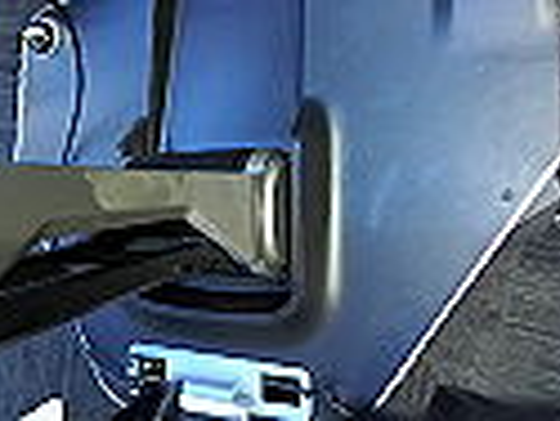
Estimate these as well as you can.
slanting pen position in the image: Can't see any slanting pen
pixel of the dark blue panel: (414, 167)
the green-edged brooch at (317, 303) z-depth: No green-edged brooch in view
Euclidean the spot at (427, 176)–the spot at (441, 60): 113 mm
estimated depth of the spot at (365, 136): 409 mm
